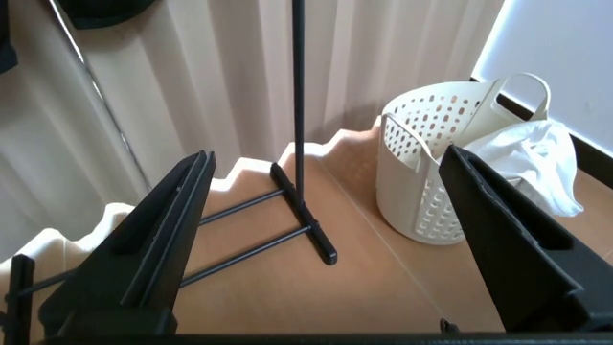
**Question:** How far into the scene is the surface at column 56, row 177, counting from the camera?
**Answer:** 31.8 inches

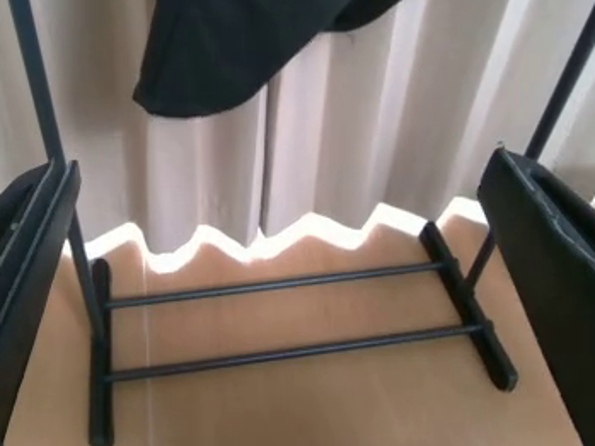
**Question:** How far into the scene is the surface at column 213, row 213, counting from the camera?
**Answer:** 49.9 inches

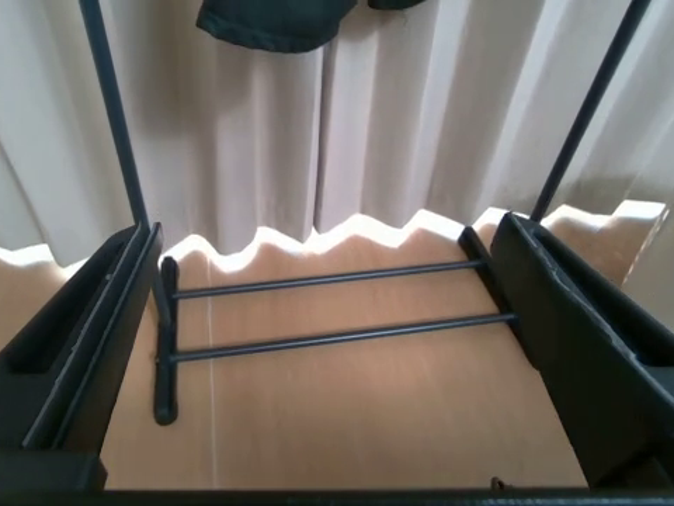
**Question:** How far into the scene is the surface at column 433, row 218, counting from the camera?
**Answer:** 51.2 inches

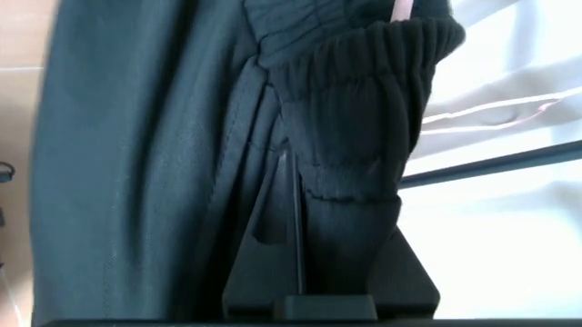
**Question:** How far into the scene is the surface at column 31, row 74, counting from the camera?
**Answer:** 38.6 inches

